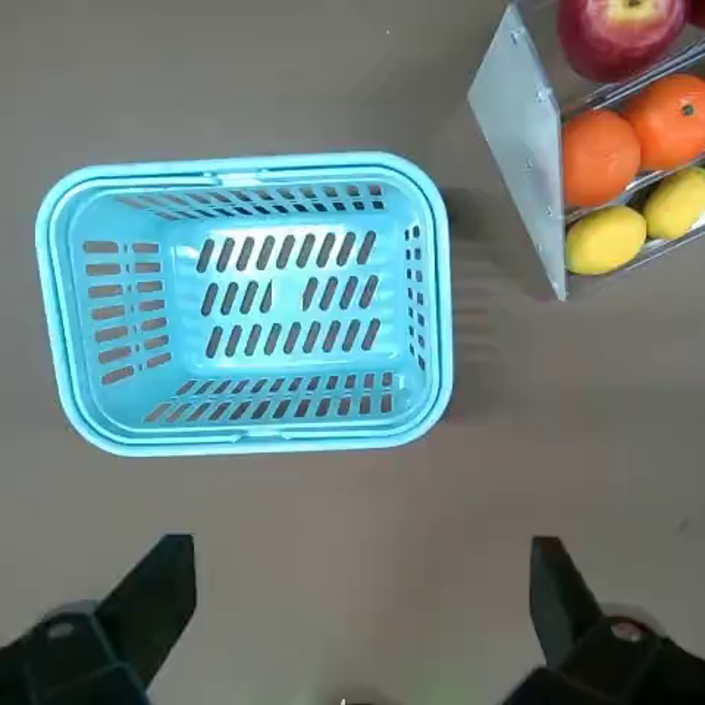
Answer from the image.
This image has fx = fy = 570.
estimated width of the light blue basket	12.5 inches
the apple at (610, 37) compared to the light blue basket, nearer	the apple
